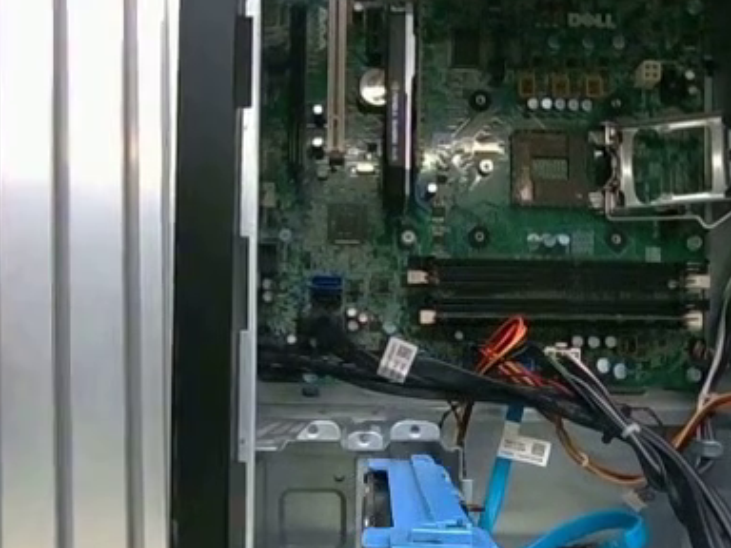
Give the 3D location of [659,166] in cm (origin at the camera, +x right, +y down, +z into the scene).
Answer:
(16.1, -5.8, 41.7)

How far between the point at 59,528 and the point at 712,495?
0.339m

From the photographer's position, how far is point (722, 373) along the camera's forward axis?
39.9 centimetres

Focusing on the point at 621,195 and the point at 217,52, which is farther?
the point at 621,195

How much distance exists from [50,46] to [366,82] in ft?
0.596

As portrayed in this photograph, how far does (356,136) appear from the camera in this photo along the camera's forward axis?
1.368ft

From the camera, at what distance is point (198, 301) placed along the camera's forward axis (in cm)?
25.1

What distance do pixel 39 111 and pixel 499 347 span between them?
0.952 feet

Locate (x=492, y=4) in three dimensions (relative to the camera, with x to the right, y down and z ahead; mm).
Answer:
(70, -147, 430)

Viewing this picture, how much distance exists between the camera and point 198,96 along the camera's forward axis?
25.9 centimetres

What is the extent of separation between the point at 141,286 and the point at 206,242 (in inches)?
7.44

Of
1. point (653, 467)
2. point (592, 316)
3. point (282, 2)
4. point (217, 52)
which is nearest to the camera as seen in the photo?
point (217, 52)

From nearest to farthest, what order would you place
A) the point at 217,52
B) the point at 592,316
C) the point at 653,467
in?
the point at 217,52
the point at 653,467
the point at 592,316

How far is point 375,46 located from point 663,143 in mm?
165

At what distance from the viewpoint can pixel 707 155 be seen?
407mm

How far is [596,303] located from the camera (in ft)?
1.310

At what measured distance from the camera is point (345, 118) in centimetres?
41.7

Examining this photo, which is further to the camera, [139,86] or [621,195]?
[139,86]

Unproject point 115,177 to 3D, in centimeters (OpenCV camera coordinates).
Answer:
(-14.0, -5.3, 43.3)

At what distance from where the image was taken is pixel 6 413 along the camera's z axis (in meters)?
0.418

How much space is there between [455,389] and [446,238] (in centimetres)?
10.4

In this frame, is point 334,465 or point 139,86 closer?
point 334,465

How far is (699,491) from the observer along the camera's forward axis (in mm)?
317
